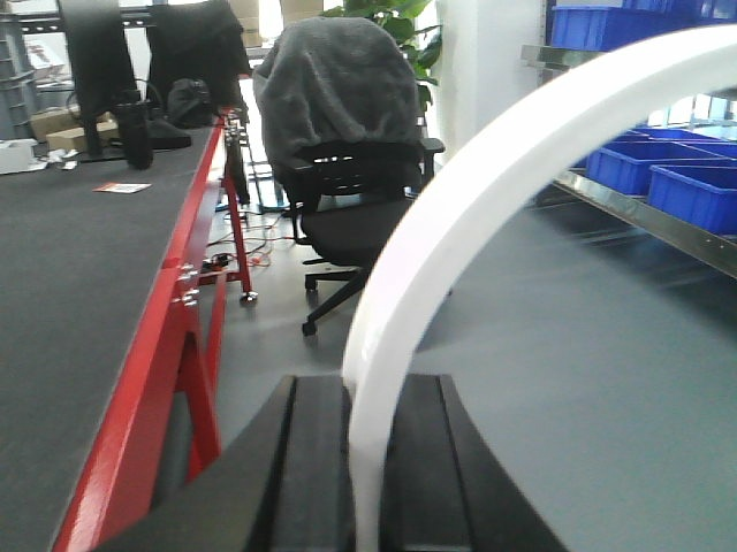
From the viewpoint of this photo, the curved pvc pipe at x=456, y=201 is 88mm away.
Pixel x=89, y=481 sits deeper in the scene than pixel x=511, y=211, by 429mm.
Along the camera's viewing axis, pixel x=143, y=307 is 856mm out.
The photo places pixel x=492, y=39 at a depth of 2878mm.
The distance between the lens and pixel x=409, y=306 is 88mm.
